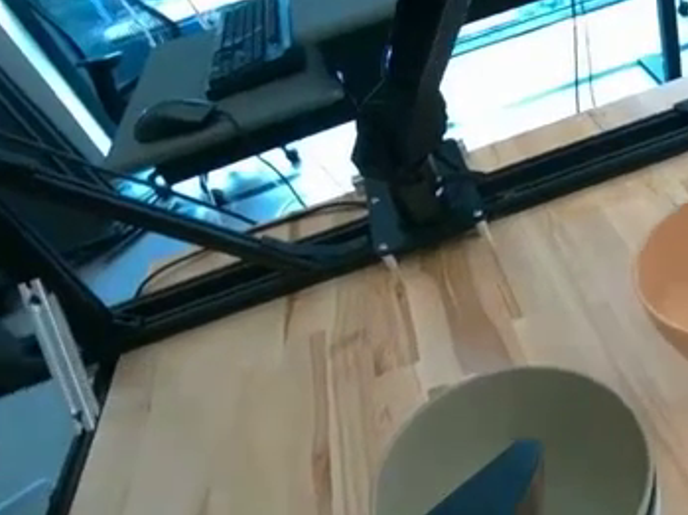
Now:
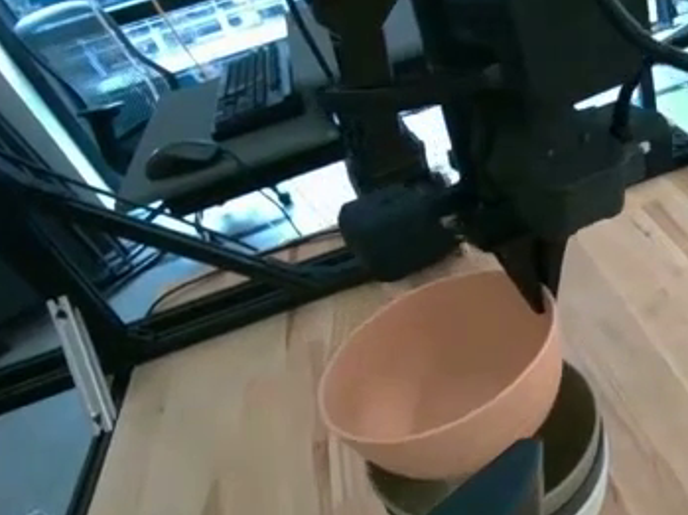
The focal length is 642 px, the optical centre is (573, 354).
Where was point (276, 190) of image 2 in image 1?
[283, 148]
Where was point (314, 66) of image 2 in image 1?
[319, 15]
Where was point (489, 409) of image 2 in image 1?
hidden
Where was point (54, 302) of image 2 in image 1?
[26, 286]
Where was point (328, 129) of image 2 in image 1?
[331, 87]
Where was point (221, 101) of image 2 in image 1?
[217, 55]
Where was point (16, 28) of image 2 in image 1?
out of view
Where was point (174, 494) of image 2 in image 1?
[158, 509]
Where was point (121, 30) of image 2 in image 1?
out of view
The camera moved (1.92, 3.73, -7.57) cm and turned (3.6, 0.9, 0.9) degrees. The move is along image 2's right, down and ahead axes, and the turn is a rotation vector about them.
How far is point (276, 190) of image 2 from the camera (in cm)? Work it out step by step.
Match in image 1: (283, 148)
Lens distortion: small
With the camera's turn undone = (283, 148) rotated by (-3.6, -0.9, -0.9) degrees = (273, 195)
Parallax in y = 195 - 190 = 5 px, too small to triangulate
Depth by eye ≈ 106.9 cm
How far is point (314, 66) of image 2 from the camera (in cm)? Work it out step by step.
Match in image 1: (319, 15)
Lens distortion: small
With the camera's turn undone = (319, 15) rotated by (-3.6, -0.9, -0.9) degrees = (310, 67)
Parallax in x = 310 - 314 = -4 px, too small to triangulate
Depth by eye ≈ 106.8 cm
